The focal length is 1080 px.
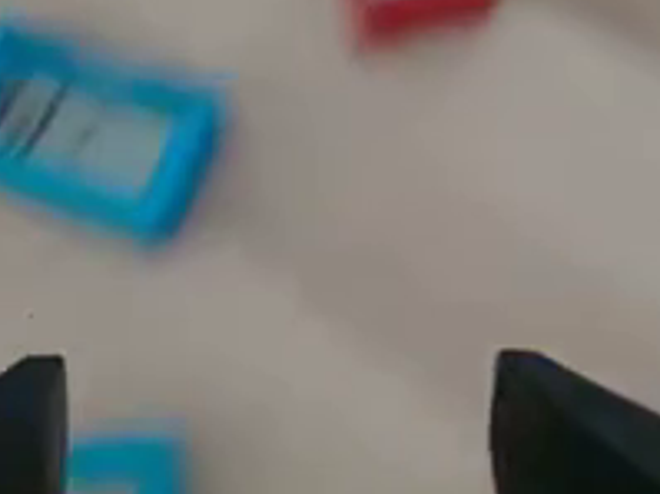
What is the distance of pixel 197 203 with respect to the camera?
25.9 cm

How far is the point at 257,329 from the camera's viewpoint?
251 mm

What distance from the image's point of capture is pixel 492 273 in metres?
0.250

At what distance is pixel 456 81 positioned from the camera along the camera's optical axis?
0.261 metres

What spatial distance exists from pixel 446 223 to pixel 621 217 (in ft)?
0.126

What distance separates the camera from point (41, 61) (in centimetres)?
26.0

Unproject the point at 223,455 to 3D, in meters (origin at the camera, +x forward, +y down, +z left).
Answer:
(0.245, 0.047, 0.025)

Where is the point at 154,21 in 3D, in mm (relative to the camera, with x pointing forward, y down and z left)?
(272, -58, 45)

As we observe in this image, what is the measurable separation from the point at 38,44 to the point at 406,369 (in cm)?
11.8

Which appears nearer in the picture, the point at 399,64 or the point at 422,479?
the point at 422,479

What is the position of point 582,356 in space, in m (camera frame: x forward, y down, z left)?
(0.244, 0.024, -0.054)

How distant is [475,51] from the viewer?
10.34 inches

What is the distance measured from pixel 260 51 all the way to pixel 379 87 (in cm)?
3.1

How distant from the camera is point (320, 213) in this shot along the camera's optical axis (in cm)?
25.7

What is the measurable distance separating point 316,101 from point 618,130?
6.9 cm

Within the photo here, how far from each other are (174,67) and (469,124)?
0.242 ft

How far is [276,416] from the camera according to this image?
0.808 ft

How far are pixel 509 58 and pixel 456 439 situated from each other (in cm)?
9.0

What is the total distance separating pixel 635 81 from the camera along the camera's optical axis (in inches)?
10.14
